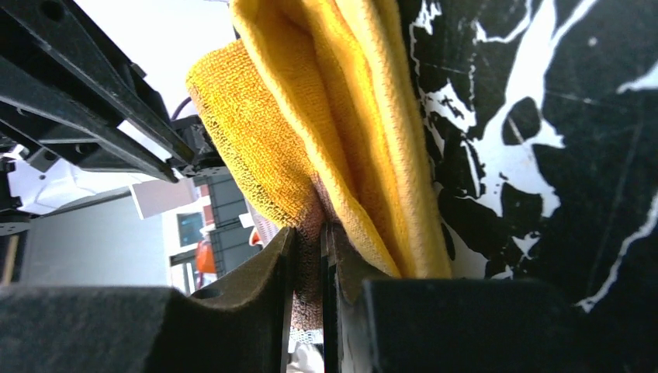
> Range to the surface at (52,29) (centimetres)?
Approximately 14.0 centimetres.
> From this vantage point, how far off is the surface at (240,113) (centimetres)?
12.8 centimetres.
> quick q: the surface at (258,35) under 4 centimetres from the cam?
No
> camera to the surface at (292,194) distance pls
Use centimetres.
It's roughly 13.3 centimetres from the lens.
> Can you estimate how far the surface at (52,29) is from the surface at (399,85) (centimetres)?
Best guess: 15.1 centimetres.
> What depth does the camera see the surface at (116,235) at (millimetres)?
It's roughly 3394 millimetres from the lens.
